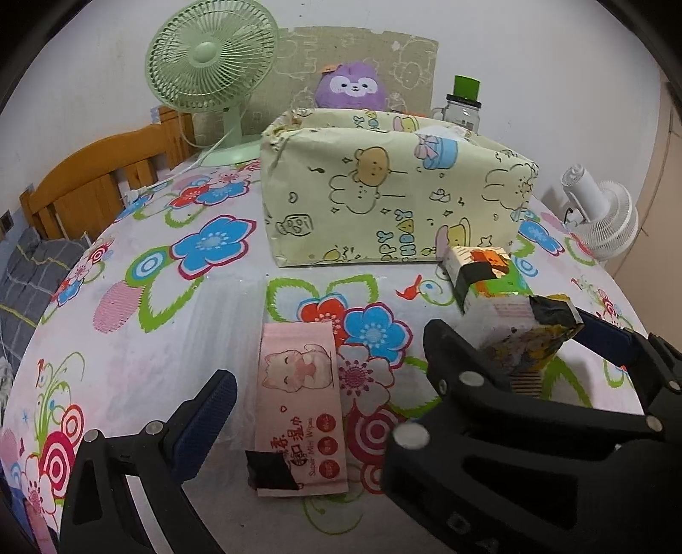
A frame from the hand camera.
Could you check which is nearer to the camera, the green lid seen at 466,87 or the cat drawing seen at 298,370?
Looks like the cat drawing.
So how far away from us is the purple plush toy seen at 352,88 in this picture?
Approximately 375 millimetres.
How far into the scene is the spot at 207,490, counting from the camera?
The camera is 85 millimetres from the spot at 207,490.
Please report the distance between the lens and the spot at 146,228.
It's roughly 240 millimetres from the lens.
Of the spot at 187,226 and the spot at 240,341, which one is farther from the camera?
The spot at 187,226 sits farther back.
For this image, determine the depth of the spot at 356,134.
Estimated at 121 millimetres.
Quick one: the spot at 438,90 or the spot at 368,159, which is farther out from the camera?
The spot at 438,90 is deeper.
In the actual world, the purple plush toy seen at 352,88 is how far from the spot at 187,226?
They're about 389 millimetres apart.
